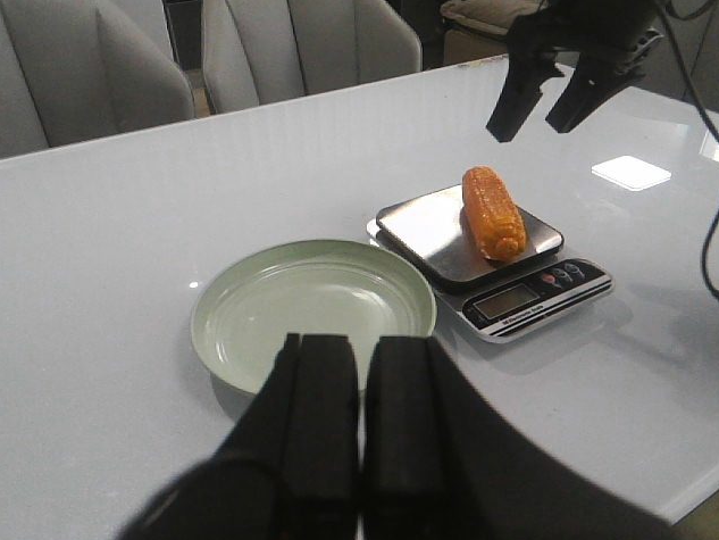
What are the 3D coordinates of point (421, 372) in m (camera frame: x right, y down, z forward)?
(0.011, 0.019, 0.102)

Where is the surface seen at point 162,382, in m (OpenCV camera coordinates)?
(-0.150, 0.085, 0.432)

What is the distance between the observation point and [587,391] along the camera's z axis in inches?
16.36

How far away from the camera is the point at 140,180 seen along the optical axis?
2.336ft

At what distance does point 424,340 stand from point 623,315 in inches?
16.68

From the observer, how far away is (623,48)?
380 mm

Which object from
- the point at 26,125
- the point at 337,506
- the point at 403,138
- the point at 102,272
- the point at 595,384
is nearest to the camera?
the point at 337,506

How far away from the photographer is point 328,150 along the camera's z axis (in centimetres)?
76.9

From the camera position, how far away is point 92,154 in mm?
780

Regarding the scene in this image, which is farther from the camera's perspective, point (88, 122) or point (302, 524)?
point (88, 122)

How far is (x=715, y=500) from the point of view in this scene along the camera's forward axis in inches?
13.59

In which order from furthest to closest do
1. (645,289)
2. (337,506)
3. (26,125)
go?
(26,125) > (645,289) > (337,506)

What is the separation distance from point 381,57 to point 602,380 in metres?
0.963

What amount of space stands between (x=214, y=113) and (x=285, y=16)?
289mm

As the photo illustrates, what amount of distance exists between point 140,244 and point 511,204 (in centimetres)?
38.0

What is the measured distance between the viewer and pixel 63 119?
3.370 ft

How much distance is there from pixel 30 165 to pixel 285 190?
36.5 cm

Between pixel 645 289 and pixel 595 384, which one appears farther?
pixel 645 289

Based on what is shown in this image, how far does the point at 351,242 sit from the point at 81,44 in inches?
30.52

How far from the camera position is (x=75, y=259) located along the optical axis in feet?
1.872

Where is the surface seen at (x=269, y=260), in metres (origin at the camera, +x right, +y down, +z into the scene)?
(-0.084, -0.009, 0.520)

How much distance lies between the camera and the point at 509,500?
66mm

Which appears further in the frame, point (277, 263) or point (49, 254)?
point (49, 254)
